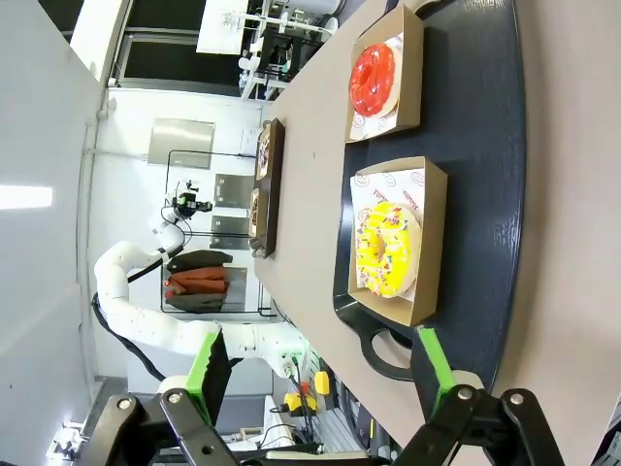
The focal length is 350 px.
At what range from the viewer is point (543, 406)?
18.5 centimetres

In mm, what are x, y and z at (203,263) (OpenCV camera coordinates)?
(-1291, 266, 4085)

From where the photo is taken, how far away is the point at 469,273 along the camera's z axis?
0.269 meters

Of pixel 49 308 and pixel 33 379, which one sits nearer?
pixel 33 379

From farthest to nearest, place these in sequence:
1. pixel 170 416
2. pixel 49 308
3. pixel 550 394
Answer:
pixel 49 308 > pixel 550 394 > pixel 170 416

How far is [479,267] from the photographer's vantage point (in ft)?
0.844

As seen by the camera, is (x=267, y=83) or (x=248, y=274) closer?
(x=267, y=83)

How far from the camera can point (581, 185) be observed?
0.573 feet

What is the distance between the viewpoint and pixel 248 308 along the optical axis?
4464 mm

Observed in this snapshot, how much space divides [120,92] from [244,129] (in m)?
1.720

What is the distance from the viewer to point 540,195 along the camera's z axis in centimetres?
20.7

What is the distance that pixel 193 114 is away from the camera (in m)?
4.084

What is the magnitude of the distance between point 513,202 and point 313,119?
533 mm

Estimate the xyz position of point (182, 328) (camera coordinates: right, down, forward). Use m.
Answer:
(-0.381, 0.259, 0.979)

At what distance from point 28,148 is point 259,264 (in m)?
2.491

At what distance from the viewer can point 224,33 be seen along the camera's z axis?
9.088 feet

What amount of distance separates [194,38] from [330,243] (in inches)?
182.77

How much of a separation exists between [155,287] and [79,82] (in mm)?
2594

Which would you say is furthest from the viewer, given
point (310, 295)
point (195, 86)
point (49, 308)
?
point (195, 86)

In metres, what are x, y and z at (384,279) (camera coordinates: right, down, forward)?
(0.070, 0.036, 0.330)

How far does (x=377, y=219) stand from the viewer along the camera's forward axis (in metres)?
0.342

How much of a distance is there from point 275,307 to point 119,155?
2.788m

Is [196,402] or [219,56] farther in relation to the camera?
[219,56]
